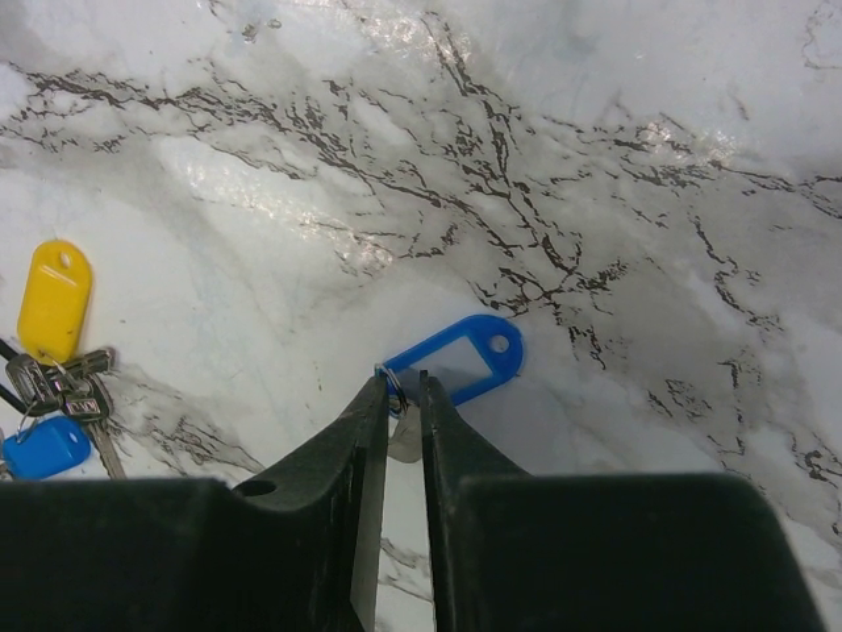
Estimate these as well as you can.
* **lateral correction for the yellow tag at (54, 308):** left
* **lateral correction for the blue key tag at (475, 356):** right
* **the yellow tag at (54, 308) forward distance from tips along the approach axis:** 4 centimetres
